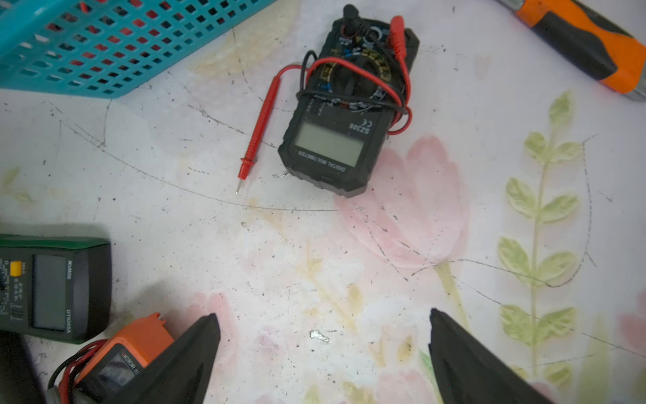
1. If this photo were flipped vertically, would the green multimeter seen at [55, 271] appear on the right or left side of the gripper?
left
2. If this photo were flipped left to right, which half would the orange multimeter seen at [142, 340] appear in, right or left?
right
